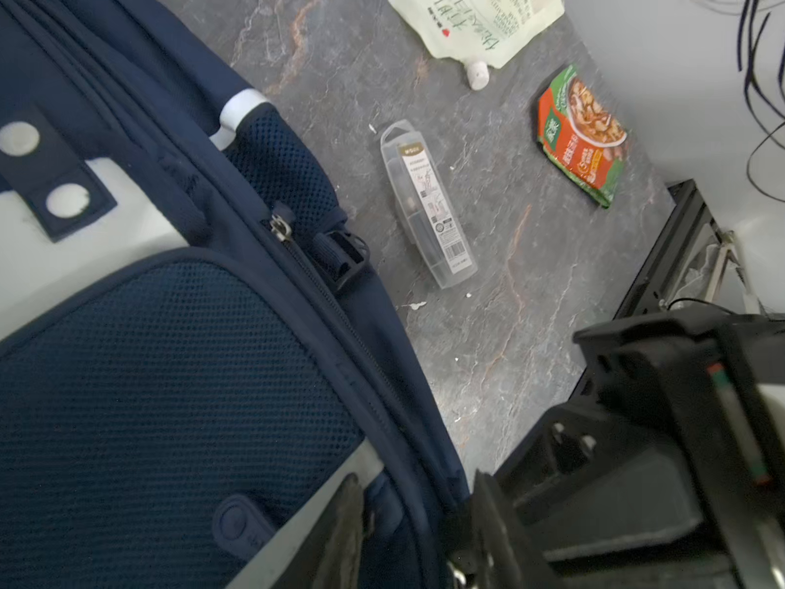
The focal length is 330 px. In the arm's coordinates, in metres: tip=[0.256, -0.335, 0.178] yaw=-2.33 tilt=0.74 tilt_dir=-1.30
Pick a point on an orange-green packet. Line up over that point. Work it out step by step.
Orange-green packet: pixel (581, 133)
Where the gripper would land: (397, 474)
Error right in the image ≈ 0.295 m
Error up in the image ≈ 0.281 m
Image right, in the arm's axes = (cos(yaw), sin(yaw)) = (cos(-2.33), sin(-2.33)) = (-0.688, -0.725)
Image up, in the arm's axes = (-sin(yaw), cos(yaw)) = (0.725, -0.688)
Move = error right · image right + error up · image up = 0.295 · (-0.688, -0.725) + 0.281 · (0.725, -0.688) = (0.001, -0.407) m
Goal = tip + move = (0.256, -0.335) + (0.001, -0.407) = (0.257, -0.742) m
Length of the move = √(0.001² + (-0.407)²) = 0.407 m
Lined up to begin with (within 0.02 m)? 0.407 ≥ 0.02, so no
